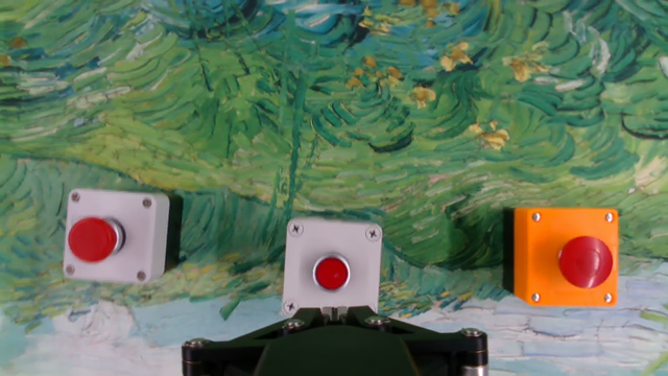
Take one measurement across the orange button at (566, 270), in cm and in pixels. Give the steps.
True size ~ 7.8 cm
Edges: (566, 208), (566, 305)
Size in pixels = 305 - 208 = 97 px
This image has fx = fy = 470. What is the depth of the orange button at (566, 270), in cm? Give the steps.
Distance from the camera = focal length * true size / size in pixels = 470 * 7.8 / 97 = 37.8 cm
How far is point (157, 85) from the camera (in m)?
0.447
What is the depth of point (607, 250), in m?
0.358
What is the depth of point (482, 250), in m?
0.443
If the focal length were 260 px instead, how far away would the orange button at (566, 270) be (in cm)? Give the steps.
Distance from the camera = focal length * true size / size in pixels = 260 * 7.8 / 97 = 20.9 cm
